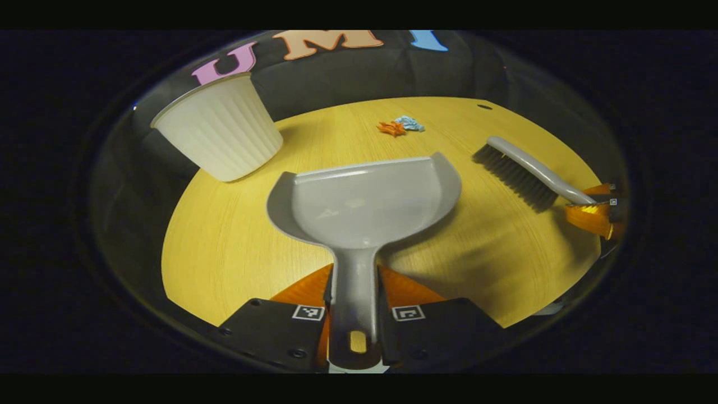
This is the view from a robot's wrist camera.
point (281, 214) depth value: 0.185 m
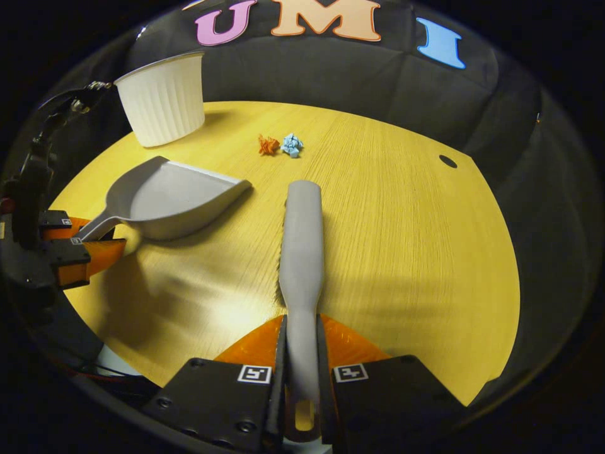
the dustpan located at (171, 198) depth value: 0.252 m
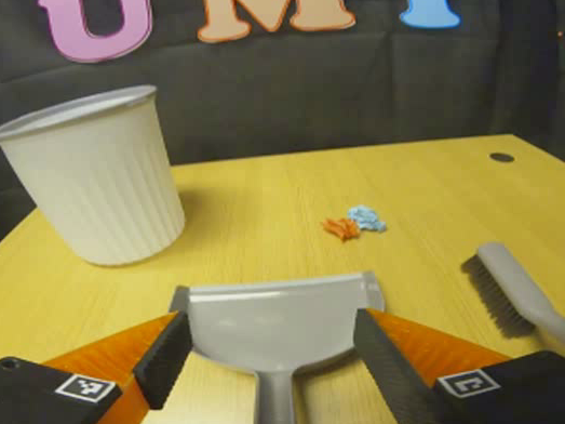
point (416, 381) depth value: 0.083 m
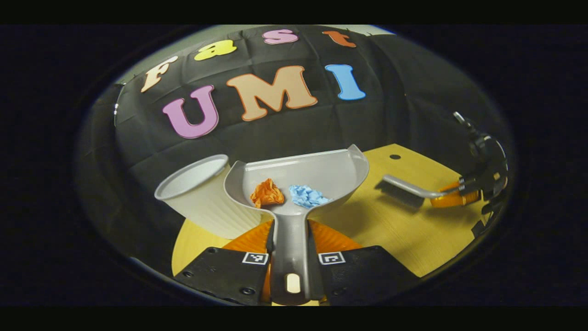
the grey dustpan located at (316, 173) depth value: 0.225 m
